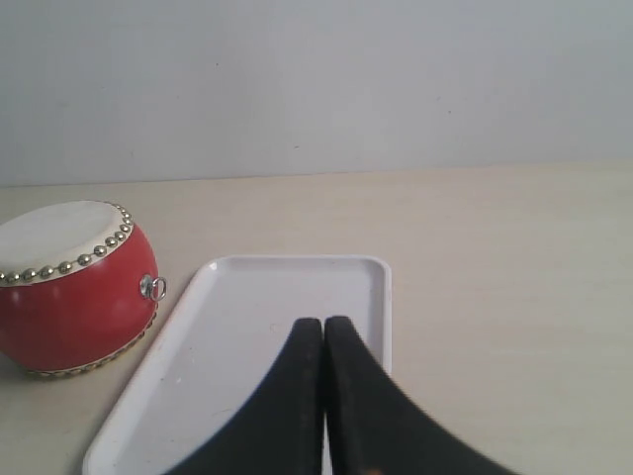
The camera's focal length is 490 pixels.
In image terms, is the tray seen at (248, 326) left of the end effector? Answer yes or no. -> yes
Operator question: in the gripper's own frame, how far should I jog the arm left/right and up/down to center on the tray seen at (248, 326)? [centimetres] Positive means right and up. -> (-5.6, -16.3)
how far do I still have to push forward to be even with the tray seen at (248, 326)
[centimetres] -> 25.9
